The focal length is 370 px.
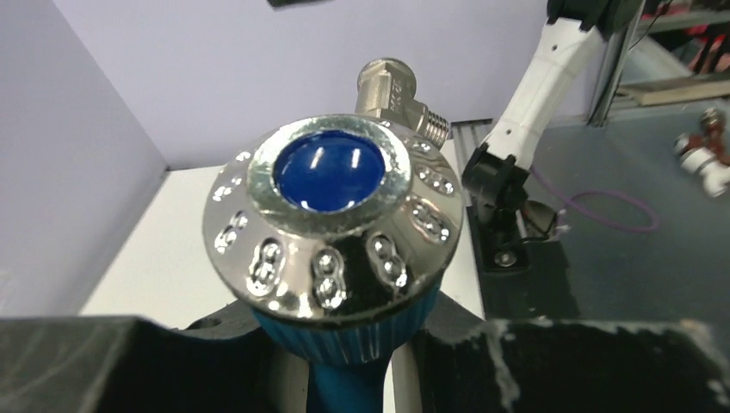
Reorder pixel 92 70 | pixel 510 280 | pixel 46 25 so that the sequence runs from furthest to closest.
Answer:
pixel 92 70
pixel 46 25
pixel 510 280

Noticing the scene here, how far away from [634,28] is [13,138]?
3.452 ft

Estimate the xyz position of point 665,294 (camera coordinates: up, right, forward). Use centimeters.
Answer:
(-11.4, 40.0, 50.1)

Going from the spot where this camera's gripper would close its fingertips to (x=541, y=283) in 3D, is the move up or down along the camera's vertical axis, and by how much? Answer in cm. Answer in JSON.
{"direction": "down", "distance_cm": 9.0}

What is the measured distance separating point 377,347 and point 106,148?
3.024 ft

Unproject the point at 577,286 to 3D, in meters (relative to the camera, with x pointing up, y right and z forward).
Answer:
(-0.108, 0.297, 0.532)

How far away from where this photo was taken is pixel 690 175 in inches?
24.91

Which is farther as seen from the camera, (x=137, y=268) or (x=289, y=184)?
(x=137, y=268)

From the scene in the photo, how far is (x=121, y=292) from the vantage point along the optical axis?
0.673 meters

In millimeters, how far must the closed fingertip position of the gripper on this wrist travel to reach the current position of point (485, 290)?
453

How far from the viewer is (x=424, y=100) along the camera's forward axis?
2.648 ft

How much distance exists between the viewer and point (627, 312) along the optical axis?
492 millimetres

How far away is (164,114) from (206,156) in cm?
13.1

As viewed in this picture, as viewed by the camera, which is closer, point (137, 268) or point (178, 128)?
point (137, 268)

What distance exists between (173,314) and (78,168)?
1.175 ft

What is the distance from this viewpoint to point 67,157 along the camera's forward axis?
2.274 ft

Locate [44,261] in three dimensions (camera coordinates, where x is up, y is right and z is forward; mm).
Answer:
(-89, -563, 638)

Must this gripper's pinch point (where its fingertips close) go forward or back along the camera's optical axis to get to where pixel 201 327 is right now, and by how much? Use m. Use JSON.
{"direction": "back", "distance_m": 0.079}

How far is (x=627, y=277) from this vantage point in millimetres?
527

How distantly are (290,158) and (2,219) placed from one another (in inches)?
29.99

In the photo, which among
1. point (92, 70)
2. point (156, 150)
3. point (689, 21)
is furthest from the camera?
point (689, 21)

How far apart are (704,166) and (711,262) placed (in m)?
0.189

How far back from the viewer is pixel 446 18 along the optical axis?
2.254ft

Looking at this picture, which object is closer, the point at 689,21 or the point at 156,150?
the point at 156,150

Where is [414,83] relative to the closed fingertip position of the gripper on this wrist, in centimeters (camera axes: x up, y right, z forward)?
(7.0, 2.3, 0.6)

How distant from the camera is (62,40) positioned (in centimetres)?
69.9

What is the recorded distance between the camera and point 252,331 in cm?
6.7
